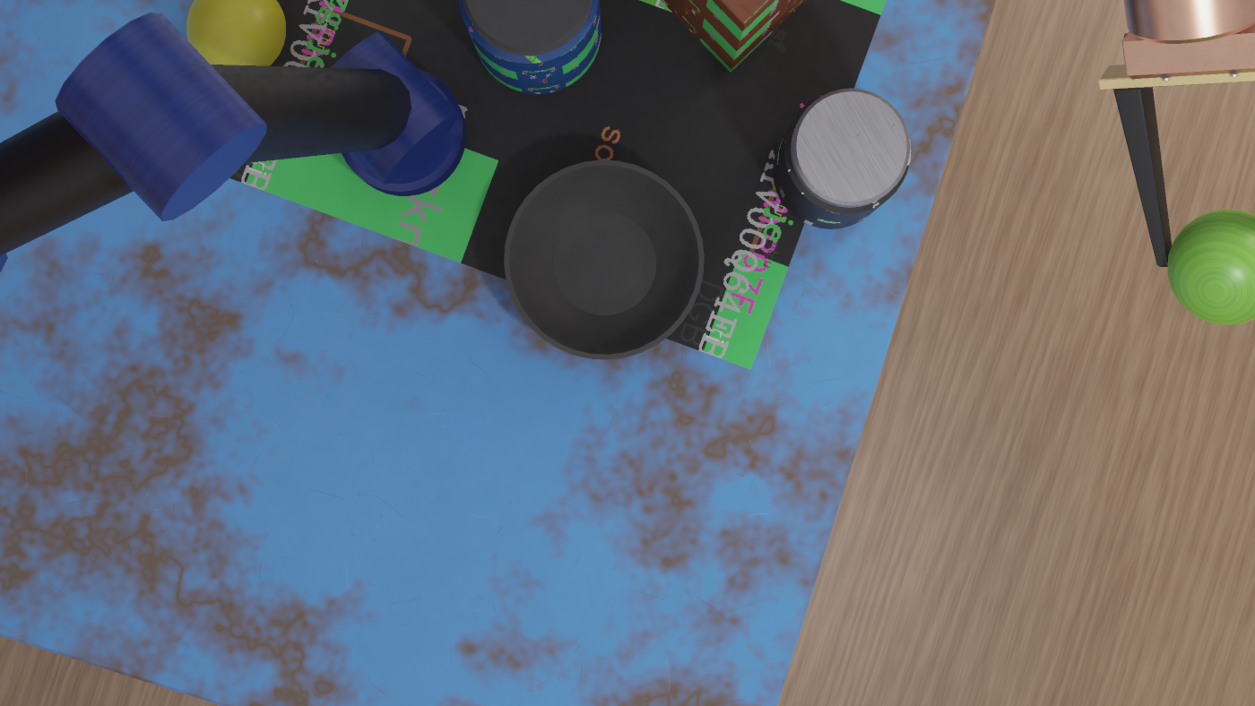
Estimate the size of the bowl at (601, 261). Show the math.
Real size ≈ 11.4 cm
Edge pixels: (533, 330), (674, 189)
Size in the image = √((674 − 533)² + (330 − 189)²) = 199 px
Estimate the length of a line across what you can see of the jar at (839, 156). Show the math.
Real size ≈ 6.6 cm
Edge pixels: (797, 114), (884, 202)
Size in the image = √((884 − 797)² + (202 − 114)²) = 124 px
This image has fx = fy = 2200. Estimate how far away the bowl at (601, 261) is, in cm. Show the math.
Distance from the camera = focal length × real size ÷ size in the image = 2200 × 11.4 ÷ 199 = 126.0 cm
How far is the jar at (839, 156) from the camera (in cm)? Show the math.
Distance from the camera = focal length × real size ÷ size in the image = 2200 × 6.6 ÷ 124 = 117.1 cm
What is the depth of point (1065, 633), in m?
2.032
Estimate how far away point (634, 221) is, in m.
1.288
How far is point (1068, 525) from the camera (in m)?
2.035
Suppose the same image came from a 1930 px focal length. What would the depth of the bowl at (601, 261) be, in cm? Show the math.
Distance from the camera = focal length × real size ÷ size in the image = 1930 × 11.4 ÷ 199 = 110.6 cm
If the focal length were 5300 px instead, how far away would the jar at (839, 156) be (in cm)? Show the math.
Distance from the camera = focal length × real size ÷ size in the image = 5300 × 6.6 ÷ 124 = 282.1 cm
